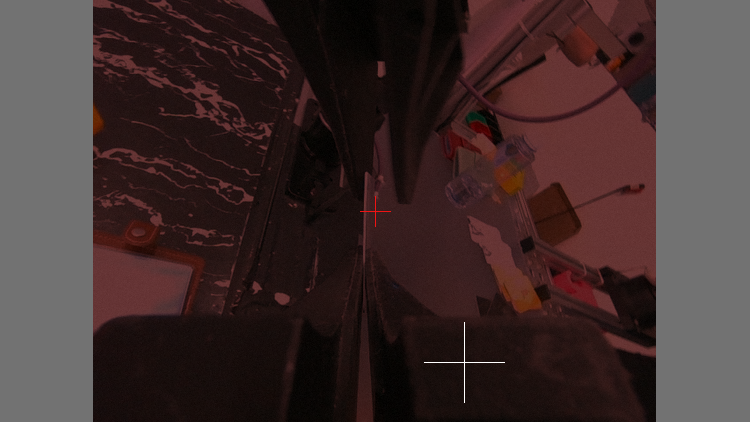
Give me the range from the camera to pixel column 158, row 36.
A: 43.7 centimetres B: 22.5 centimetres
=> A
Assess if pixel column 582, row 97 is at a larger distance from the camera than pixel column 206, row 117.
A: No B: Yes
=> B
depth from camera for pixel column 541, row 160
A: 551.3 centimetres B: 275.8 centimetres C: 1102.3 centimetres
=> B
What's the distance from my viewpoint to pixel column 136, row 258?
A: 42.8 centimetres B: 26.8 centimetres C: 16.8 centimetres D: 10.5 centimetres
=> B
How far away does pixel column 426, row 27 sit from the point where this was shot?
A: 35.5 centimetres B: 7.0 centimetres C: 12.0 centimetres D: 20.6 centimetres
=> C
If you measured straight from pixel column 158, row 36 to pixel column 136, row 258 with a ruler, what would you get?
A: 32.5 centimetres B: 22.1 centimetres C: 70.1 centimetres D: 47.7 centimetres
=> A
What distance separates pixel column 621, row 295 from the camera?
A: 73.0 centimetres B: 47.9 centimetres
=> A
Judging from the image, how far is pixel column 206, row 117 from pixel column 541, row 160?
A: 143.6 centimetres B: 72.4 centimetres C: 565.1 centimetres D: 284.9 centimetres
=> D
